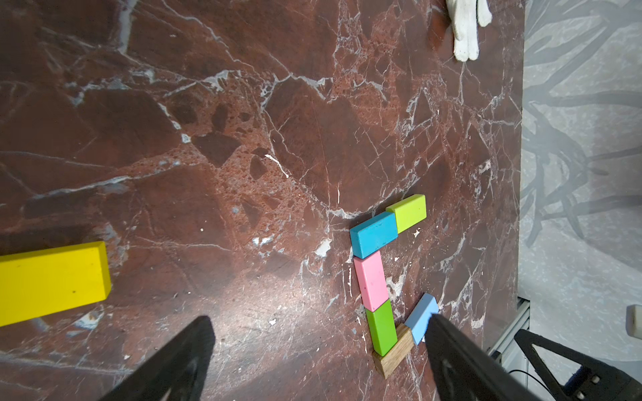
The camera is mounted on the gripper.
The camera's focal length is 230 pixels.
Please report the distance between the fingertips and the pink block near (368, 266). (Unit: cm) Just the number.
16.2
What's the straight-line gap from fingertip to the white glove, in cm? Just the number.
42.3
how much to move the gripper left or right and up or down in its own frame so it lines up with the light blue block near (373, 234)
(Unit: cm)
5.9 right, 5.6 down
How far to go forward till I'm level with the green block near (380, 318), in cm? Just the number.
11.3
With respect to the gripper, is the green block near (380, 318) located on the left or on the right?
right
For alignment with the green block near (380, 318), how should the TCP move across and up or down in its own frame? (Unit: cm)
7.0 right, 14.6 down
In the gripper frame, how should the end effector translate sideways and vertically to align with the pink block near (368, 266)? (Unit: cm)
5.4 right, 8.5 down
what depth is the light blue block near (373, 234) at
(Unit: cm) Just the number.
24.7
